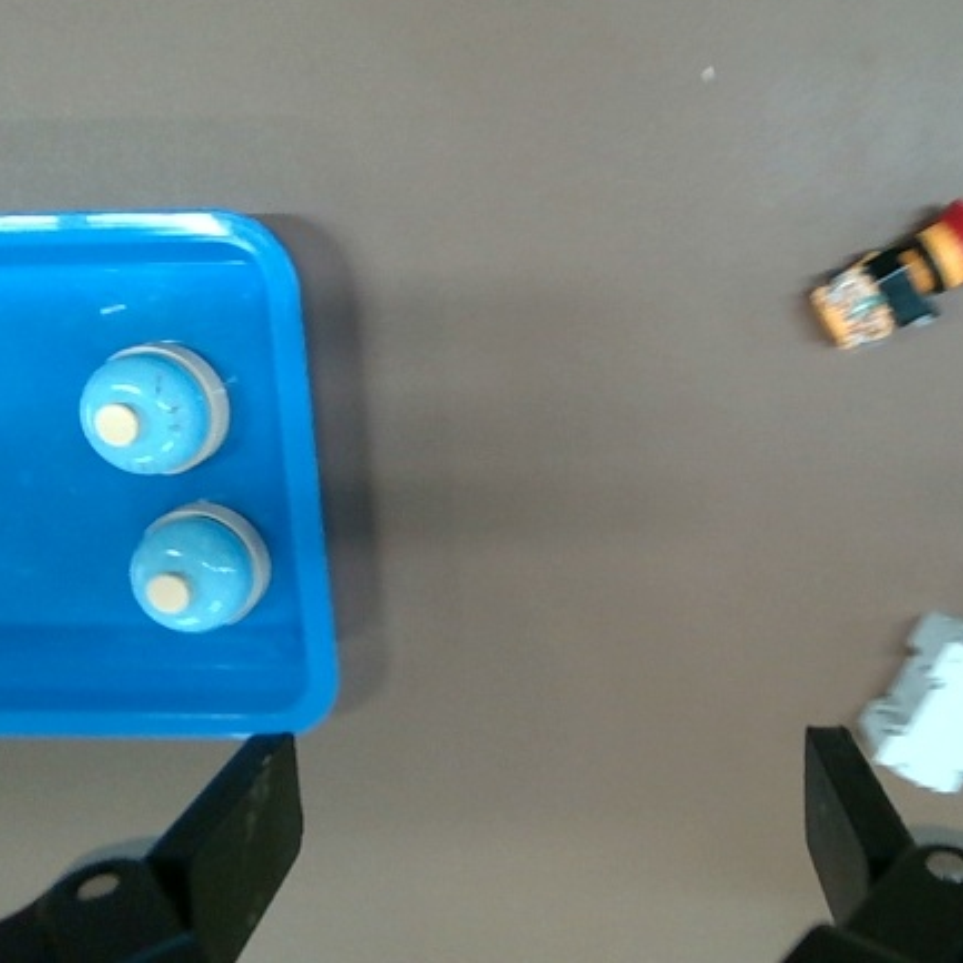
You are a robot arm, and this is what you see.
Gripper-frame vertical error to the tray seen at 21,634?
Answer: Down by 8.5 cm.
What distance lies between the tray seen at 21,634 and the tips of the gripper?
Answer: 43.5 cm.
